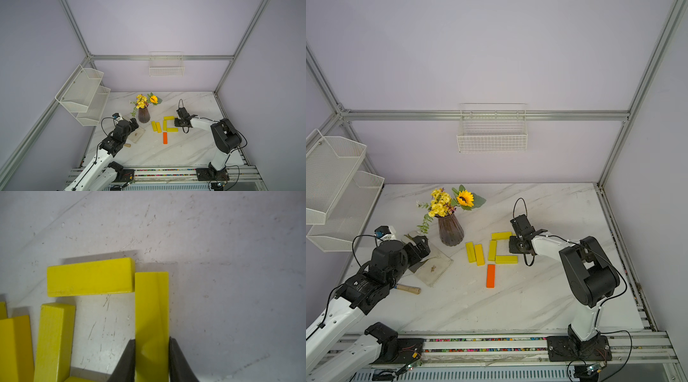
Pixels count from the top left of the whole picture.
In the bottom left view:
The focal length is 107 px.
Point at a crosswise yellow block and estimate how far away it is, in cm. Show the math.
Pixel: (89, 277)
Endpoints: (89, 262), (92, 294)
Size in pixels = √((92 - 89)² + (294 - 262)²) = 32 px
Physical size ≈ 2.8 cm
Depth = focal length × physical size / size in pixels = 107 × 2.8 / 32 = 9.4 cm
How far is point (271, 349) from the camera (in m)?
0.09
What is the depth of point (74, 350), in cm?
11.8
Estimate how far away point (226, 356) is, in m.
0.09
